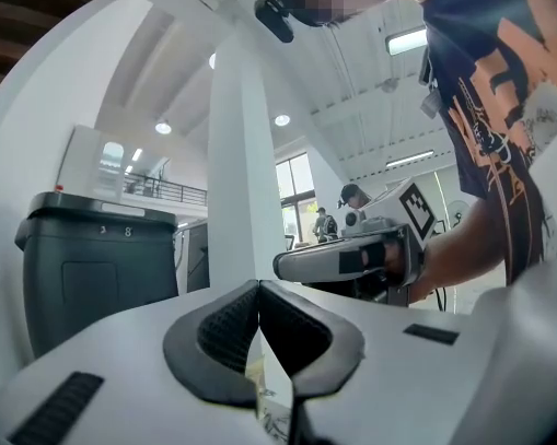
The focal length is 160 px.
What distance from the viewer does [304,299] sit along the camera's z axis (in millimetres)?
87

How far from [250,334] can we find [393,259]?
129mm

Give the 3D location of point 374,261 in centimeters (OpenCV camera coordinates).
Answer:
(8.2, 3.5, 13.5)

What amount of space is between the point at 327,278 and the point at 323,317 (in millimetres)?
65

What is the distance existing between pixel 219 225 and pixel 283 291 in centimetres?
57.5

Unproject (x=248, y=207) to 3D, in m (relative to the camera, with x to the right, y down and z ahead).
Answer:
(-0.097, -0.050, 0.537)

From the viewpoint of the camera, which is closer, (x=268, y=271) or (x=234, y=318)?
(x=234, y=318)

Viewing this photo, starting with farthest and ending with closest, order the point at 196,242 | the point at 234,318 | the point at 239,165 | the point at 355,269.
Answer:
1. the point at 196,242
2. the point at 239,165
3. the point at 355,269
4. the point at 234,318

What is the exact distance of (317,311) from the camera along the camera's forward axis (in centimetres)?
7.4

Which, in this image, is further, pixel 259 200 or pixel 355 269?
pixel 259 200

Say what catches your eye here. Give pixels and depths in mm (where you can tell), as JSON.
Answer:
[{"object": "dark grey bin", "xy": [99, 271]}, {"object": "white pillar", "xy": [241, 161], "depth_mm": 581}]

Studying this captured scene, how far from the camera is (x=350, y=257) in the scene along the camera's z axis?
0.424ft

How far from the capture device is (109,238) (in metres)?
0.346

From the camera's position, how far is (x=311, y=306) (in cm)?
7.9

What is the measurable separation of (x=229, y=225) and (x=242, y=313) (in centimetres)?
52.4

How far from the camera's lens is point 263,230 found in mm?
550

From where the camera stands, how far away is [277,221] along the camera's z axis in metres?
0.632

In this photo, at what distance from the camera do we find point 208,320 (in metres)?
0.065
